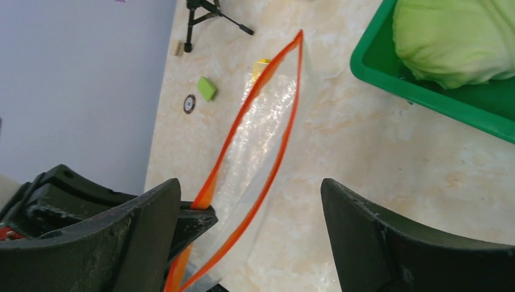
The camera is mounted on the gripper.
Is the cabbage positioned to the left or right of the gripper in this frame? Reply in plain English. Hmm, right.
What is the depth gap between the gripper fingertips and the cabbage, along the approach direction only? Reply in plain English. Around 7.7 centimeters to go.
